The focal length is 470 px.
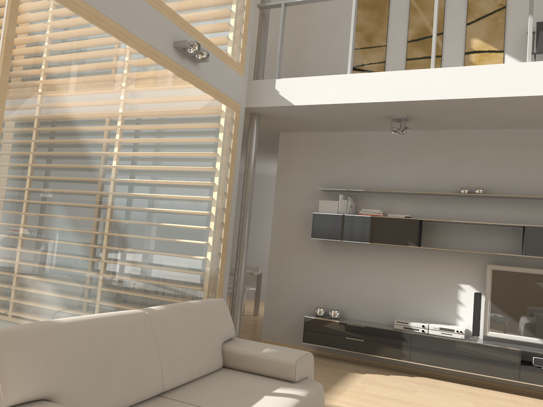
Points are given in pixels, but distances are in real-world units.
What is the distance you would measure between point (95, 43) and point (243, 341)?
224 centimetres

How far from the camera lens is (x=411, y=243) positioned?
5.03 m

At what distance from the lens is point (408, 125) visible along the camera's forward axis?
17.2 feet

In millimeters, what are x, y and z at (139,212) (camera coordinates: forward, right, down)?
(3631, -1017, 68)

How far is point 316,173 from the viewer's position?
231 inches

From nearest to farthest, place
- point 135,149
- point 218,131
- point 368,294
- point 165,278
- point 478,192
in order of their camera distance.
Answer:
point 135,149 → point 165,278 → point 218,131 → point 478,192 → point 368,294

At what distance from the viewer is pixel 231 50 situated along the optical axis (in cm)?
480

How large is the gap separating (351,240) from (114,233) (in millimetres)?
2793

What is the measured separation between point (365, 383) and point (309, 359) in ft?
5.72

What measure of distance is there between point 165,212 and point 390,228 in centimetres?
251

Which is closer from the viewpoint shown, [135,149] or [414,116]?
[135,149]

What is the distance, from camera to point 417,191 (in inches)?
211

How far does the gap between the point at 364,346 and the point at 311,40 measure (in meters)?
3.84

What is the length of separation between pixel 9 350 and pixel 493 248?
15.2 feet

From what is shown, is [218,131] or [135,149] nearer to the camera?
[135,149]

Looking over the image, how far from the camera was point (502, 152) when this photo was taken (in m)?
5.04

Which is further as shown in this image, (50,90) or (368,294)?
(368,294)

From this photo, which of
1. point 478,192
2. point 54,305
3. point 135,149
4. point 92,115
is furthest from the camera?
point 478,192

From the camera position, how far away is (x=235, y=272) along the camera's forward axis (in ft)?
16.9

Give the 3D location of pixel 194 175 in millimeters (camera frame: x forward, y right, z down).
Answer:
(4299, -700, -254)

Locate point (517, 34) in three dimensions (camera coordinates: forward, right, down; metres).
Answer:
(5.12, 2.67, -1.84)

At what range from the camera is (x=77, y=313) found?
3114mm

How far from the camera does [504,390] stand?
4.72m
